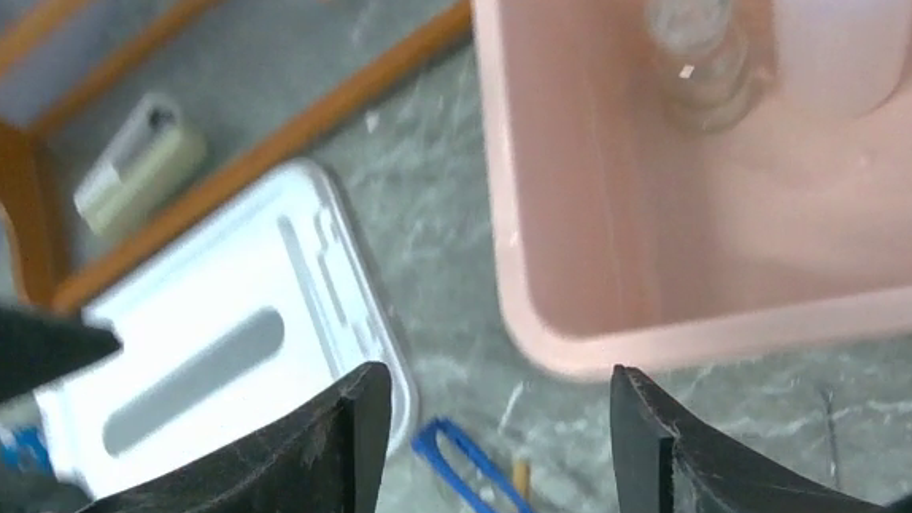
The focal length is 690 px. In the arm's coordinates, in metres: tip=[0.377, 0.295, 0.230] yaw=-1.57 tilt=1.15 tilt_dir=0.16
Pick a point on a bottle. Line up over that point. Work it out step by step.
Bottle: at (703, 67)
Spot straight below the gripper: (668, 436)
Offset right in the image ≈ 0.036 m
Offset up in the image ≈ 0.164 m
Image right, in the arm's axes = (cos(yaw), sin(yaw)) = (cos(-1.57), sin(-1.57)) = (0.001, -1.000)
Image up, in the arm's axes = (-sin(yaw), cos(yaw)) = (1.000, 0.001)
Move = offset right × image right + offset up × image up = 0.036 × (0.001, -1.000) + 0.164 × (1.000, 0.001) = (0.164, -0.036) m
New position = tip + move = (0.377, 0.295) + (0.164, -0.036) = (0.541, 0.259) m
Length of the move = √(0.164² + (-0.036)²) = 0.168 m
Lined up before moving (within 0.02 m)? 0.168 ≥ 0.02, so no
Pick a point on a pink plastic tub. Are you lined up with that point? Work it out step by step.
Pink plastic tub: at (796, 231)
Spot straight below the gripper: (668, 436)
Offset right in the image ≈ 0.071 m
Offset up in the image ≈ 0.100 m
Image right, in the arm's axes = (cos(yaw), sin(yaw)) = (cos(-1.57), sin(-1.57)) = (0.001, -1.000)
Image up, in the arm's axes = (-sin(yaw), cos(yaw)) = (1.000, 0.001)
Move = offset right × image right + offset up × image up = 0.071 × (0.001, -1.000) + 0.100 × (1.000, 0.001) = (0.100, -0.071) m
New position = tip + move = (0.377, 0.295) + (0.100, -0.071) = (0.477, 0.224) m
Length of the move = √(0.100² + (-0.071)²) = 0.123 m
Lined up (within 0.02 m)? 0.123 ≥ 0.02, so no
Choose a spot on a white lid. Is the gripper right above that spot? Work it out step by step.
White lid: at (248, 318)
Spot straight below the gripper: (668, 436)
Offset right in the image ≈ -0.269 m
Offset up in the image ≈ 0.081 m
Image right, in the arm's axes = (cos(yaw), sin(yaw)) = (cos(-1.57), sin(-1.57)) = (0.001, -1.000)
Image up, in the arm's axes = (-sin(yaw), cos(yaw)) = (1.000, 0.001)
Move = offset right × image right + offset up × image up = -0.269 × (0.001, -1.000) + 0.081 × (1.000, 0.001) = (0.081, 0.269) m
New position = tip + move = (0.377, 0.295) + (0.081, 0.269) = (0.458, 0.564) m
Length of the move = √(0.081² + 0.269²) = 0.281 m
Lined up (within 0.02 m)? 0.281 ≥ 0.02, so no
